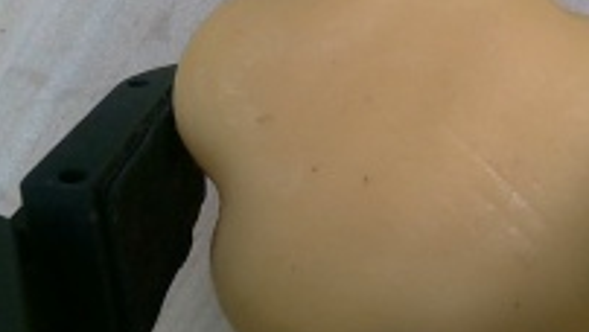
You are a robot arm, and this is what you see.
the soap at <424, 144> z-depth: 7 centimeters
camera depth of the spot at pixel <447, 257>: 7 centimeters
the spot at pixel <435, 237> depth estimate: 7 centimeters
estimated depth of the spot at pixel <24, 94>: 13 centimeters
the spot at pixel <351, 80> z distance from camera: 7 centimeters
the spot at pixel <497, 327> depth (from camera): 7 centimeters
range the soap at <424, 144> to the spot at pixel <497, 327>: 2 centimeters
